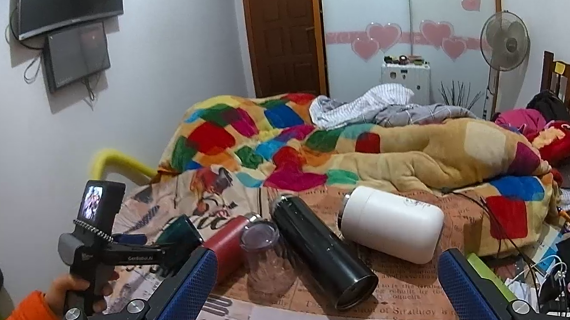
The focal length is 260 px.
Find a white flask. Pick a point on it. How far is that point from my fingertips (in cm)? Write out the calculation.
Where the fingertips would meet: at (327, 250), depth: about 12.9 cm
White flask: at (402, 227), depth: about 31.6 cm
Ahead = object depth - fingertip depth = 31.6 - 12.9 = 18.7 cm
Right of the fingertips: about 9.6 cm
Down from the fingertips: about 2.6 cm
Distance = sqrt(ahead^2 + right^2 + down^2) = sqrt(18.7^2 + 9.6^2 + 2.6^2) = 21.2 cm
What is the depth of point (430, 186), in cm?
64.0
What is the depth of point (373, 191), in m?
0.362
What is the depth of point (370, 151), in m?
0.803
